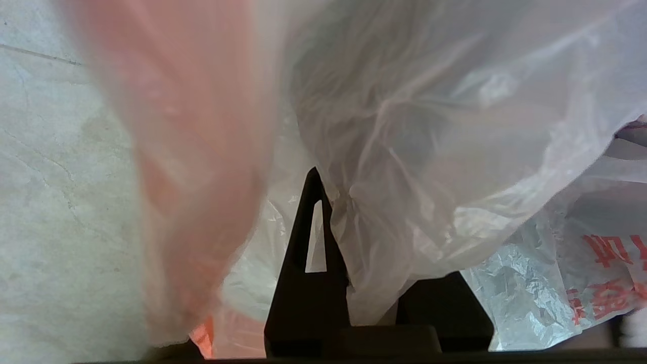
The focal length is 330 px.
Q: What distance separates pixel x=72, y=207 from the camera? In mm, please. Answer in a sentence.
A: Along the camera's viewing axis, pixel x=72, y=207 is 336 millimetres out.
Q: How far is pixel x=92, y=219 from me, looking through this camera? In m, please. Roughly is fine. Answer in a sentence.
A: The range from the camera to pixel x=92, y=219 is 0.35 metres.
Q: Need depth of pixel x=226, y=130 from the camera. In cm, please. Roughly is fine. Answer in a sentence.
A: The estimated depth of pixel x=226, y=130 from the camera is 27 centimetres.
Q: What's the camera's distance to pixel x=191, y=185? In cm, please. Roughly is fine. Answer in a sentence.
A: Pixel x=191, y=185 sits 31 centimetres from the camera.
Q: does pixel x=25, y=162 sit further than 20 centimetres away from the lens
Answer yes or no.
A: yes
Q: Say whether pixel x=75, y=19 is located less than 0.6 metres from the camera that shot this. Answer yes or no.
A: yes
